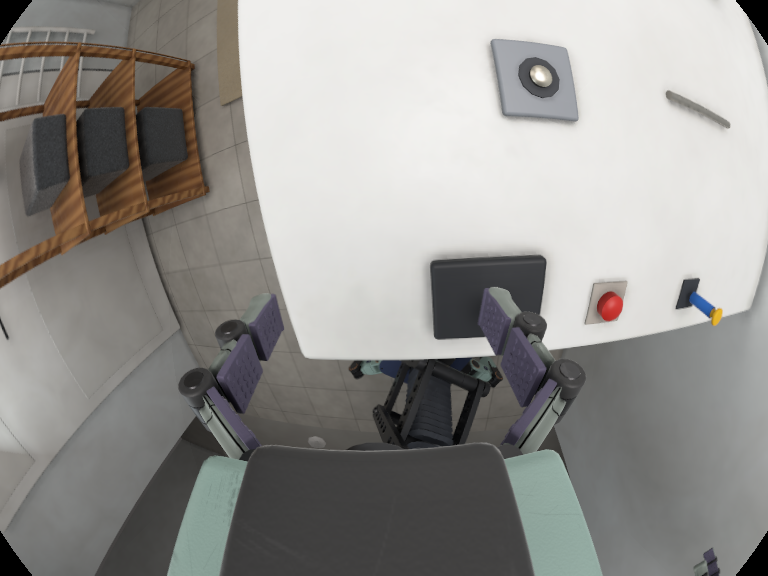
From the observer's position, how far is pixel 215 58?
85.6cm

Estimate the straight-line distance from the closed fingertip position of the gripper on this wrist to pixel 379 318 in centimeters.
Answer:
17.1

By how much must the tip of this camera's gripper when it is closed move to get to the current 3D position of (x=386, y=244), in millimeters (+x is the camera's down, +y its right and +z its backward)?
(-54, 4, -130)

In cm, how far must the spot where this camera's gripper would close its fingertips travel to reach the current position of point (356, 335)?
19.2

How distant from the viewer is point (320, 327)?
0.327m

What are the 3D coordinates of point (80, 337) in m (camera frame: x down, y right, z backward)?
(0.272, -1.668, -0.812)

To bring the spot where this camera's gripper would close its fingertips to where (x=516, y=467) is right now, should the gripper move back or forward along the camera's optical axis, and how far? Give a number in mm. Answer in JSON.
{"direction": "back", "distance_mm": 99}

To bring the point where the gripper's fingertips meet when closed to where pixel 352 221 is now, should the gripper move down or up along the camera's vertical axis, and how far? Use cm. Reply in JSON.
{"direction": "up", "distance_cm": 7.6}

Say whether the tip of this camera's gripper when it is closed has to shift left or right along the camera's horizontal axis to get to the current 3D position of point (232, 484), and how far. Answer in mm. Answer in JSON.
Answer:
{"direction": "left", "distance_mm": 27}

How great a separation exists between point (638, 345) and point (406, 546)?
1.094 m

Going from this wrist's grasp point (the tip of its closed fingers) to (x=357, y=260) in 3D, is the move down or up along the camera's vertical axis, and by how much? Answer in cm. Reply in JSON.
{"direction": "up", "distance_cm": 3.9}

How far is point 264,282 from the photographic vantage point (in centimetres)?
137.1

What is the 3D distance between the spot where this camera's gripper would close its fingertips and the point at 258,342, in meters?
0.062

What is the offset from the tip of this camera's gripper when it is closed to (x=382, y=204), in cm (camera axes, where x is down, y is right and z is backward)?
(-9.0, 0.1, -11.3)

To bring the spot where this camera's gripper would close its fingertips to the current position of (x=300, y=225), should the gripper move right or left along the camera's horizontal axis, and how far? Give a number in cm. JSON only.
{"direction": "left", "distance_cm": 8.6}

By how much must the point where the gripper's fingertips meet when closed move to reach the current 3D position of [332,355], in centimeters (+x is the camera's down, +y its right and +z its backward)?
(7.7, -6.5, -20.4)

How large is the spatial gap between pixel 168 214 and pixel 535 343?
6.175ft

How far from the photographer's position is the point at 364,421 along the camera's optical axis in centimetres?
175.3

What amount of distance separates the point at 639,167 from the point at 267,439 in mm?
2856

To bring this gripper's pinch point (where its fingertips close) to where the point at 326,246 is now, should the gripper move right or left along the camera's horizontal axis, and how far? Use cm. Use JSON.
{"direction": "left", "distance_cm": 5.8}
